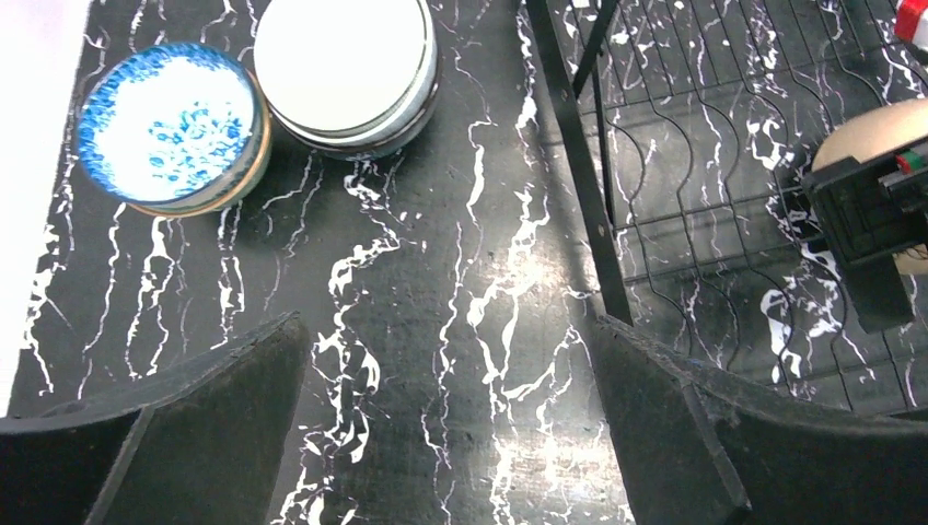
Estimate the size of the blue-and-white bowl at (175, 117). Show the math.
Actual size ~ 12.1 cm
Edges: (78, 129), (269, 129)
Size in the image = 269 - 78 = 191 px
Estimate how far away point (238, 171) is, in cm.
30.1
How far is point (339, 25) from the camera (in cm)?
29.3
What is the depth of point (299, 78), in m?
0.291
